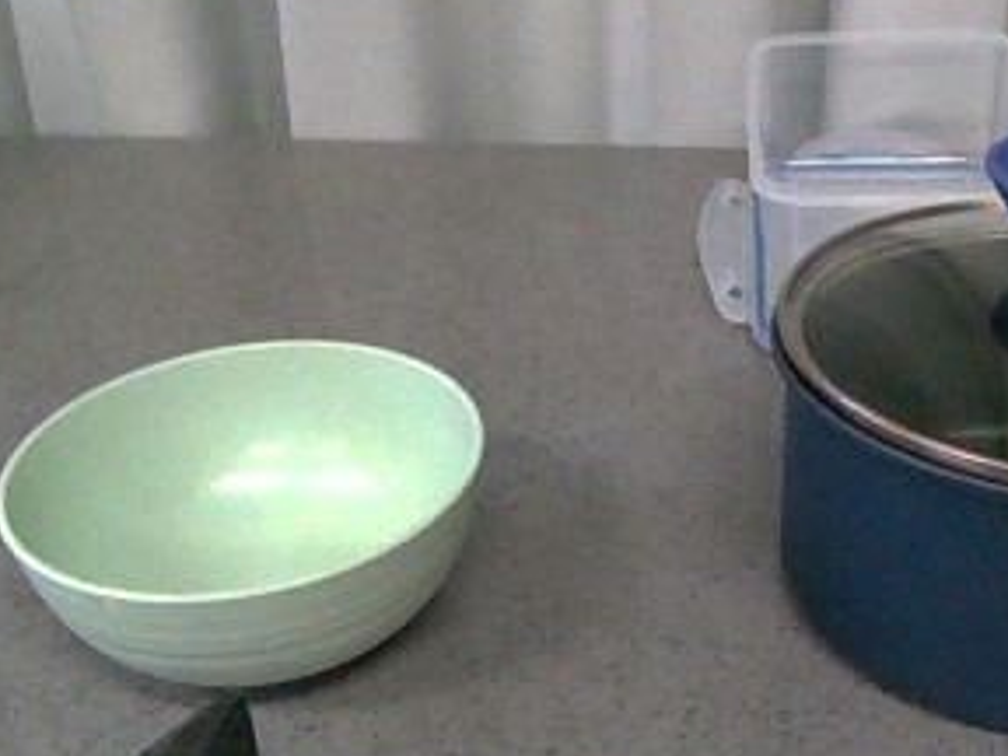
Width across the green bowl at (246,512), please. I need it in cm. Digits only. 12.5
